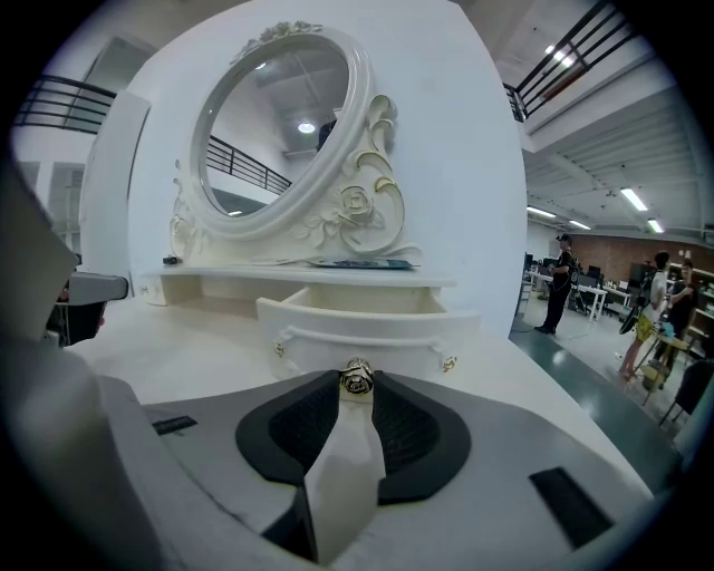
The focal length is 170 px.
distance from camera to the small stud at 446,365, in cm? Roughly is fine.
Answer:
11 centimeters.
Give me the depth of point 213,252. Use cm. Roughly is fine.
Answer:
34 centimeters.
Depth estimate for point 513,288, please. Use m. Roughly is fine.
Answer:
0.32 meters.
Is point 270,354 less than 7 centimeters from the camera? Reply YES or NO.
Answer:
NO.
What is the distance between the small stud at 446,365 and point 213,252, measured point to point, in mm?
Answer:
502 millimeters.
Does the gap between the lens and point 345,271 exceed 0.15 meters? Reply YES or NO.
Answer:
YES.
